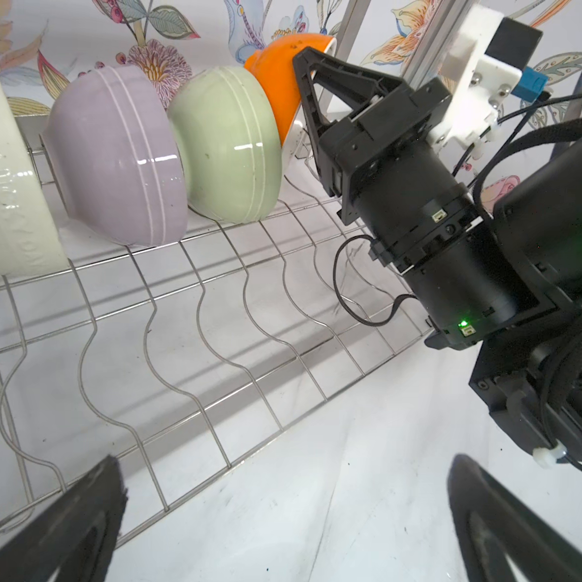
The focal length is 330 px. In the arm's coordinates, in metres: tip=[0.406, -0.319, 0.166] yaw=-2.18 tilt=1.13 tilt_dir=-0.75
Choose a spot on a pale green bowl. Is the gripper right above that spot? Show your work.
Pale green bowl: pixel (221, 117)
Spot straight below the gripper: (214, 520)
Gap right in the picture ≈ -0.037 m (measured in the arm's xy plane; from this camera angle, the point appears right of the landing spot)
Gap up in the picture ≈ 0.206 m
Picture right, in the arm's axes = (cos(yaw), sin(yaw)) = (cos(-2.18), sin(-2.18)) = (-0.572, -0.820)
Picture up, in the arm's axes = (-sin(yaw), cos(yaw)) = (0.820, -0.572)
Move = gap right · picture right + gap up · picture up = -0.037 · (-0.572, -0.820) + 0.206 · (0.820, -0.572) = (0.190, -0.087) m
Target = tip + move = (0.406, -0.319) + (0.190, -0.087) = (0.596, -0.406) m
Length of the move = √(0.190² + (-0.087)²) = 0.209 m
Lined up (within 0.02 m)? 0.209 ≥ 0.02, so no
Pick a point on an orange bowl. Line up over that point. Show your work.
Orange bowl: pixel (267, 64)
Spot straight below the gripper: (214, 520)
Gap right in the picture ≈ -0.011 m (measured in the arm's xy plane; from this camera angle, the point appears right of the landing spot)
Gap up in the picture ≈ 0.261 m
Picture right, in the arm's axes = (cos(yaw), sin(yaw)) = (cos(-2.18), sin(-2.18)) = (-0.572, -0.820)
Picture up, in the arm's axes = (-sin(yaw), cos(yaw)) = (0.820, -0.572)
Move = gap right · picture right + gap up · picture up = -0.011 · (-0.572, -0.820) + 0.261 · (0.820, -0.572) = (0.220, -0.140) m
Target = tip + move = (0.406, -0.319) + (0.220, -0.140) = (0.626, -0.459) m
Length of the move = √(0.220² + (-0.140)²) = 0.261 m
Lined up before the move (within 0.02 m)? 0.261 ≥ 0.02, so no
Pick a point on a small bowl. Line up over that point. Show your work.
Small bowl: pixel (106, 136)
Spot straight below the gripper: (214, 520)
Gap right in the picture ≈ -0.096 m
Gap up in the picture ≈ 0.161 m
Picture right, in the arm's axes = (cos(yaw), sin(yaw)) = (cos(-2.18), sin(-2.18)) = (-0.572, -0.820)
Picture up, in the arm's axes = (-sin(yaw), cos(yaw)) = (0.820, -0.572)
Move = gap right · picture right + gap up · picture up = -0.096 · (-0.572, -0.820) + 0.161 · (0.820, -0.572) = (0.187, -0.013) m
Target = tip + move = (0.406, -0.319) + (0.187, -0.013) = (0.593, -0.332) m
Length of the move = √(0.187² + (-0.013)²) = 0.187 m
Lined up before the move (within 0.02 m)? 0.187 ≥ 0.02, so no
